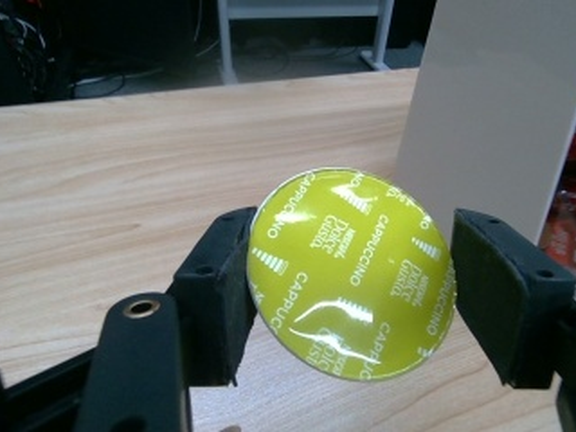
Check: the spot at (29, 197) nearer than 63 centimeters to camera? yes
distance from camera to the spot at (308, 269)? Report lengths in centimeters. 7.7 centimeters
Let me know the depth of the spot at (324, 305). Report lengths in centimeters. 7.4 centimeters
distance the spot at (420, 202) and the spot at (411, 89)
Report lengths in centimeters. 22.2 centimeters
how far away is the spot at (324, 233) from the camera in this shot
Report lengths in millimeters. 80 millimeters
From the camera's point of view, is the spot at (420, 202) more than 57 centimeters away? no
